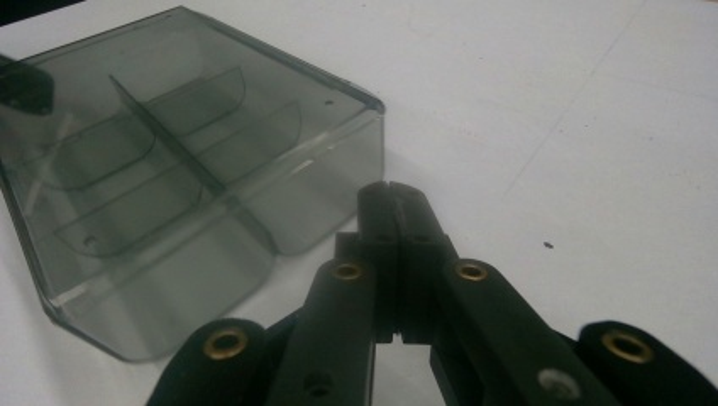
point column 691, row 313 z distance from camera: 12.5 cm.
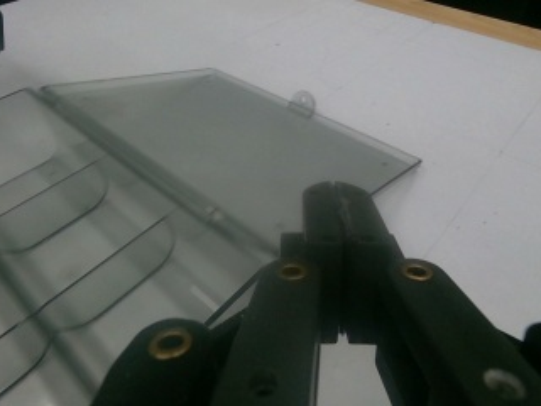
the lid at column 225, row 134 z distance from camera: 24.2 cm.
